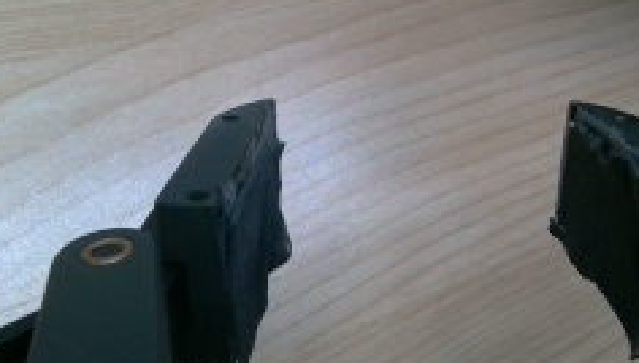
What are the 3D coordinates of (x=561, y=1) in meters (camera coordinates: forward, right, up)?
(0.189, 0.082, 0.061)

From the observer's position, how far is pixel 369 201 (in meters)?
0.151

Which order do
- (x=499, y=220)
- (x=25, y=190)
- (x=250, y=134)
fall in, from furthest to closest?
1. (x=499, y=220)
2. (x=25, y=190)
3. (x=250, y=134)

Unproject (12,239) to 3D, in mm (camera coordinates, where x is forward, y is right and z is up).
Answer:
(130, -64, -12)

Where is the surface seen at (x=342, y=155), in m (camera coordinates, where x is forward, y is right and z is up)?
(0.153, 0.006, 0.007)

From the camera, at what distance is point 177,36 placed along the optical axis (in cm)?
15.3

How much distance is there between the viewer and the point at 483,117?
0.547ft

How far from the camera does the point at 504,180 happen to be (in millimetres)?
162

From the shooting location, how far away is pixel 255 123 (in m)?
0.096

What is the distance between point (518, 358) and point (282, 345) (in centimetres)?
5.9

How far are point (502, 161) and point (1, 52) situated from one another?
5.15 inches

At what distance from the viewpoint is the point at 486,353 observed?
0.145m

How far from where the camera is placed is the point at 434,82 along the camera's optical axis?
0.167 meters

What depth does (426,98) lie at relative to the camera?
165mm

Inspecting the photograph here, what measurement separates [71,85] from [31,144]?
0.056 feet

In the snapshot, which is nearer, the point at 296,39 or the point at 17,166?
the point at 17,166

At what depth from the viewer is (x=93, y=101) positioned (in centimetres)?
14.3

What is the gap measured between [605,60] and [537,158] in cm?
4.9

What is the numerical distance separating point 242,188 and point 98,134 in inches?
2.85

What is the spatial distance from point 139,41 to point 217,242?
93 mm

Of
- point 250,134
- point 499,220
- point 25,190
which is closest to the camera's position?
point 250,134

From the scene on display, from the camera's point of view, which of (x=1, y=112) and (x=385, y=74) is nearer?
(x=1, y=112)

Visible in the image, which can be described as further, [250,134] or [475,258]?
[475,258]
